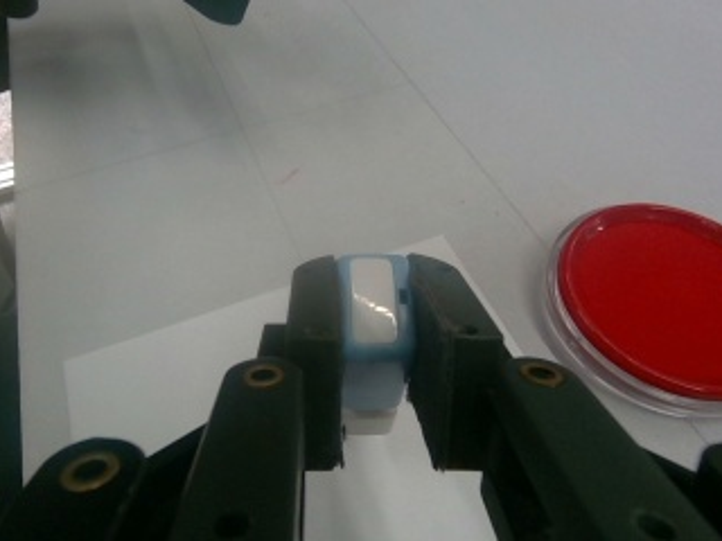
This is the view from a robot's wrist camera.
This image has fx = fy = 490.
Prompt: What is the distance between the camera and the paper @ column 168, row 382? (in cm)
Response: 16.3

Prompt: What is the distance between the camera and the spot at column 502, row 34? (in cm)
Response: 28.4

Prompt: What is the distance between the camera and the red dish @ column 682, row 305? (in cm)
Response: 17.2

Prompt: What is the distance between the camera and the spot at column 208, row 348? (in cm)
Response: 17.1

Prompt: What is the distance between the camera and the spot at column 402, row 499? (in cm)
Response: 14.6

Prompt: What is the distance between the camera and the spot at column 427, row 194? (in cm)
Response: 21.4

